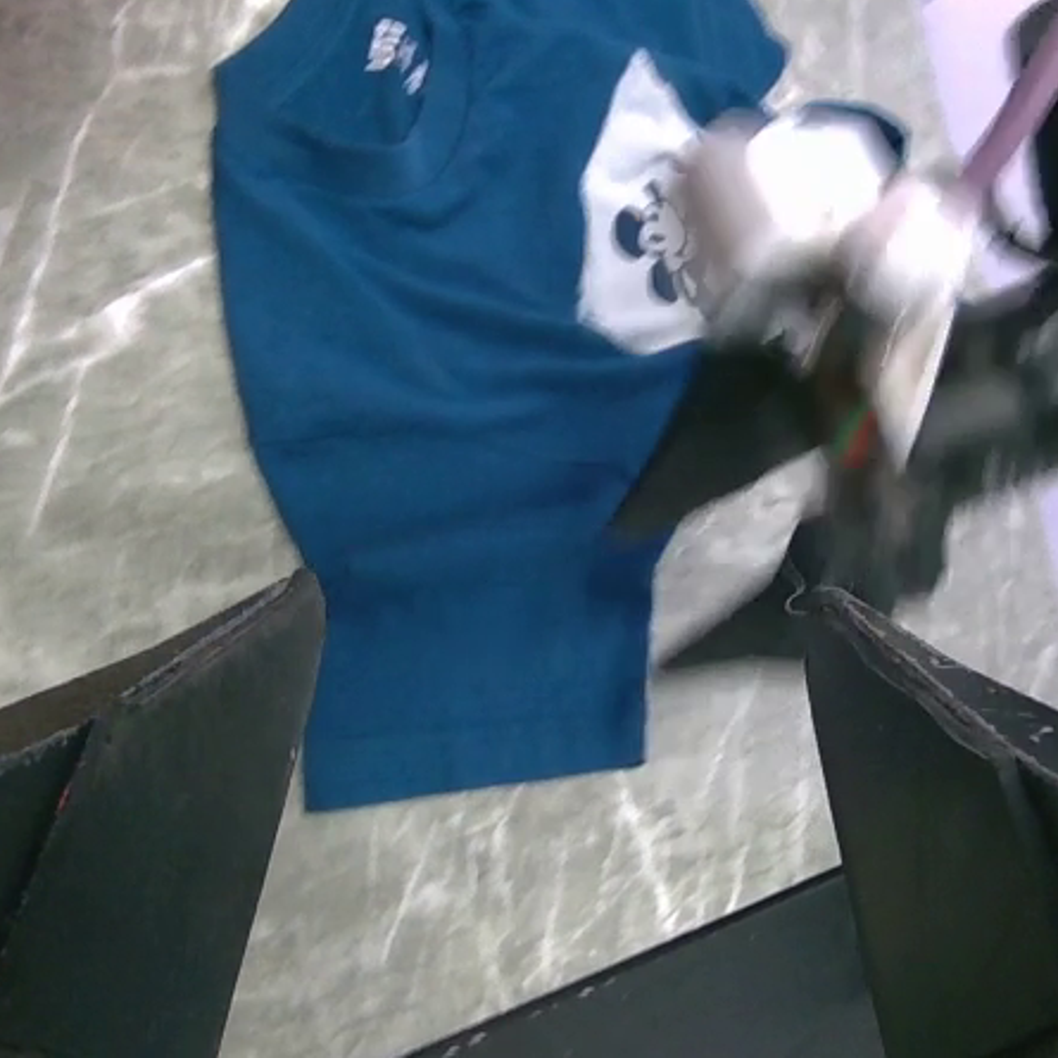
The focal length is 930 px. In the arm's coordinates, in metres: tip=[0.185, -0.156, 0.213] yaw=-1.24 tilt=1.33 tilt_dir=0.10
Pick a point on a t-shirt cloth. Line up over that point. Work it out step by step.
T-shirt cloth: at (455, 250)
Going straight down, the gripper lands at: (138, 714)
Gap right in the image: about 0.095 m
Gap up in the image: about 0.211 m
Image right, in the arm's axes = (cos(yaw), sin(yaw)) = (cos(-1.24), sin(-1.24)) = (0.325, -0.946)
Image up, in the arm's axes = (-sin(yaw), cos(yaw)) = (0.946, 0.325)
Move = gap right * image right + gap up * image up = 0.095 * (0.325, -0.946) + 0.211 * (0.946, 0.325) = (0.230, -0.021) m
Target = tip + move = (0.185, -0.156) + (0.230, -0.021) = (0.415, -0.177) m
Distance to move = sqrt(0.230^2 + (-0.021)^2) = 0.231 m
Lined up before moving (within 0.02 m)? 0.231 >= 0.02, so no
